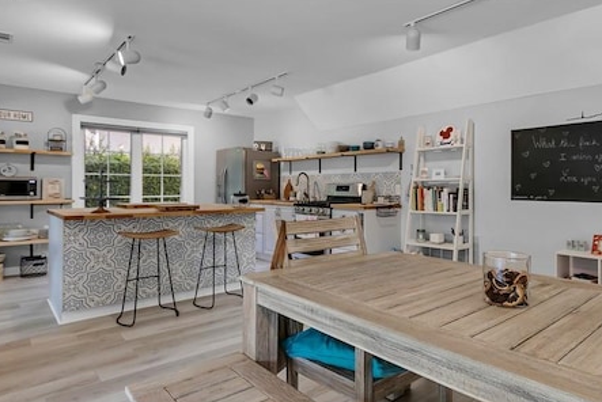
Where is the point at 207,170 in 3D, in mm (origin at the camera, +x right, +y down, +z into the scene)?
(-1583, -544, 7276)

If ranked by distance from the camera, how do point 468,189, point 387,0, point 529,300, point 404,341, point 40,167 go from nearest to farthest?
point 404,341, point 529,300, point 387,0, point 468,189, point 40,167

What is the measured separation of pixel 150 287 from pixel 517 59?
4128 mm

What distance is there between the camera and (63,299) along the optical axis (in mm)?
3735

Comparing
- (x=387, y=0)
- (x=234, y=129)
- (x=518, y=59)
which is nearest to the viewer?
(x=387, y=0)

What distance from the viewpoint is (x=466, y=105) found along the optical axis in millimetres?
4315

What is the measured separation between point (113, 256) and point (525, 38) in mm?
4210

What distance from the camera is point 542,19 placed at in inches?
119

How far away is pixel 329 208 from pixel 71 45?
3224 millimetres

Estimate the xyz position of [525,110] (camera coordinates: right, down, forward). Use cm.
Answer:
(227, -92, 380)

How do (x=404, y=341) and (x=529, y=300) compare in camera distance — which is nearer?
(x=404, y=341)

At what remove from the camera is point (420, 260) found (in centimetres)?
198

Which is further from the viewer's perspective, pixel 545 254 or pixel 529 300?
pixel 545 254

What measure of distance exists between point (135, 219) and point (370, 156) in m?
3.06

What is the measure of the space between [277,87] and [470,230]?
9.20 feet

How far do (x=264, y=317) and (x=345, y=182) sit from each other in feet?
14.7

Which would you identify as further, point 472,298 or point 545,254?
point 545,254

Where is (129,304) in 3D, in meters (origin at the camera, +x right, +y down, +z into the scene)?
(-1.57, 0.96, 4.07)

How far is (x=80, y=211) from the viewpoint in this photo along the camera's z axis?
3.97m

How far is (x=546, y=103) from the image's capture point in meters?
3.63

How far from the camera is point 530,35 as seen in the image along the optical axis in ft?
10.6

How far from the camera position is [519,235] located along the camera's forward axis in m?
3.90

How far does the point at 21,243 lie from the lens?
18.3 ft
